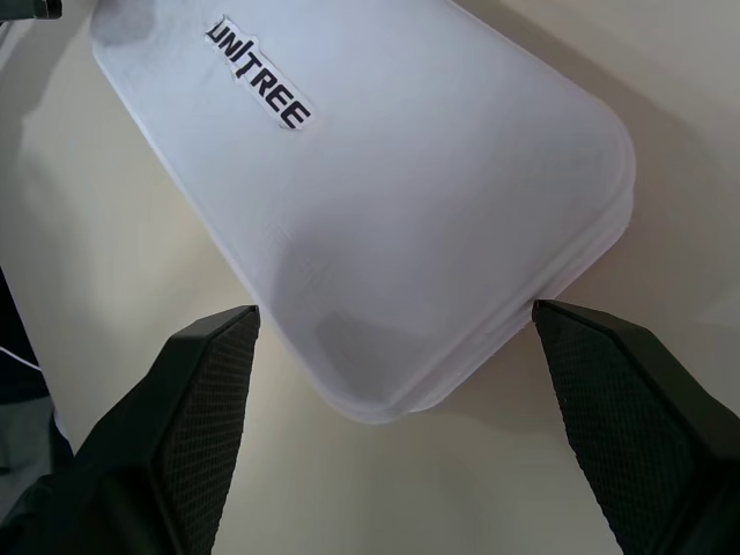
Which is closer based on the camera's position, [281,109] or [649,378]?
[649,378]

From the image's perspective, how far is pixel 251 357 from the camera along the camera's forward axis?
0.096 metres

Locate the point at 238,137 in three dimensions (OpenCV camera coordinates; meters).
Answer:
(-0.035, -0.039, 0.126)

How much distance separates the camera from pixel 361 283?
0.099m

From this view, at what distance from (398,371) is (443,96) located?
0.063m

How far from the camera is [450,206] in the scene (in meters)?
0.096

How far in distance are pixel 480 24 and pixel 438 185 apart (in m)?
0.044

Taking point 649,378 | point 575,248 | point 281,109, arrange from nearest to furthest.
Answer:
point 649,378, point 575,248, point 281,109

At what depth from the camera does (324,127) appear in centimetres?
11.5

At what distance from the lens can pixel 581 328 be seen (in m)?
0.079

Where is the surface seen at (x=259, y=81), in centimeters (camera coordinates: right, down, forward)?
(-3.0, -5.6, 12.9)

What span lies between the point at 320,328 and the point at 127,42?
5.32 inches

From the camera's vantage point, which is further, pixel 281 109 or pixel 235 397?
pixel 281 109

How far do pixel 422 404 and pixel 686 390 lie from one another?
0.059 metres

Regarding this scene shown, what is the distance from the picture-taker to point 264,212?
0.113m

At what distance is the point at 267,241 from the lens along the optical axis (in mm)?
110

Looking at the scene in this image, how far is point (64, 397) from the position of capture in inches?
8.15

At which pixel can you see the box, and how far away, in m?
(370, 197), 0.104 m
